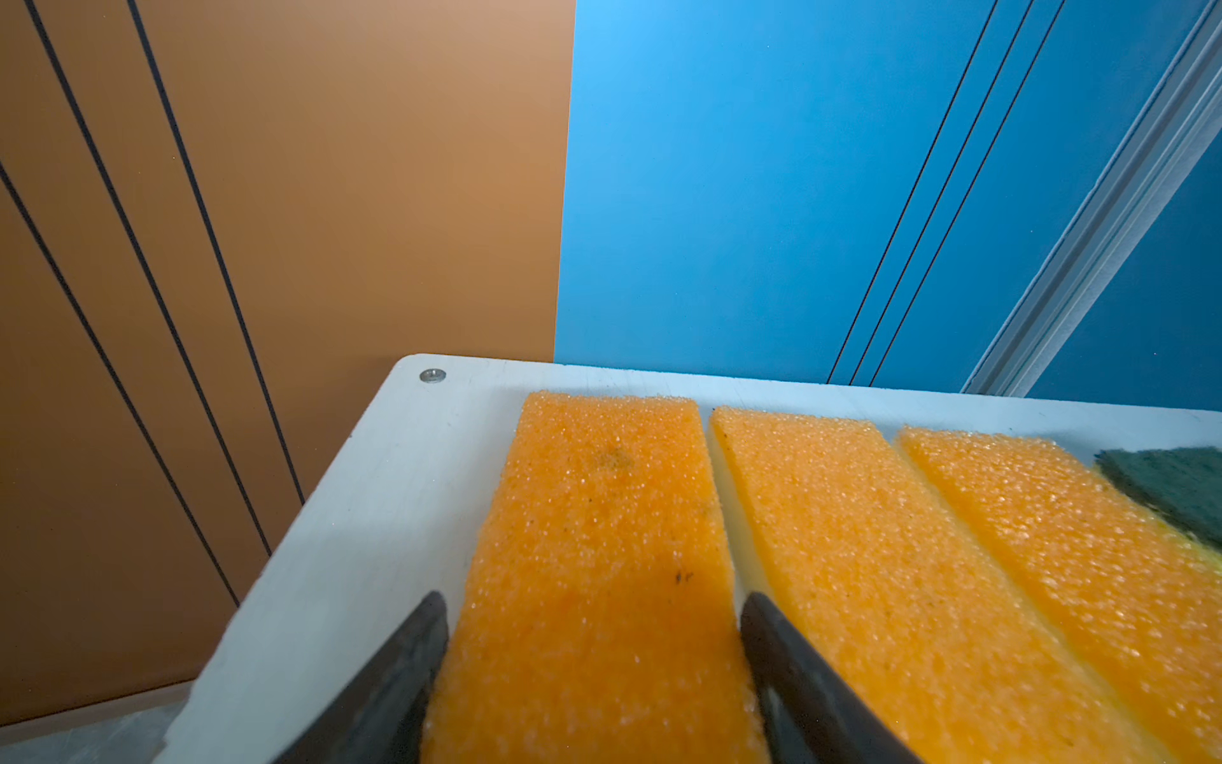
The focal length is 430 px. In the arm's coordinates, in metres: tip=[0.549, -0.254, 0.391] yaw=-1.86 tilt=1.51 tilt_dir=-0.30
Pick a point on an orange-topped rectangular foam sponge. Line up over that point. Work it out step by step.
Orange-topped rectangular foam sponge: pixel (621, 624)
Going straight down, the gripper lands at: (591, 622)
Error right in the picture ~ 0.006 m
Error up in the picture ~ 0.000 m
Picture right, in the arm's axes = (cos(yaw), sin(yaw)) = (cos(-1.86), sin(-1.86)) = (-0.285, -0.958)
Picture up, in the arm's axes = (-sin(yaw), cos(yaw)) = (0.958, -0.285)
Move = error right * picture right + error up * picture up = 0.006 * (-0.285, -0.958) + 0.000 * (0.958, -0.285) = (-0.002, -0.006) m
Goal = tip + move = (0.549, -0.254) + (-0.002, -0.006) = (0.547, -0.260) m
Length of the move = sqrt((-0.002)**2 + (-0.006)**2) = 0.006 m
Lined up before moving (within 0.02 m)? 0.006 < 0.02, so yes
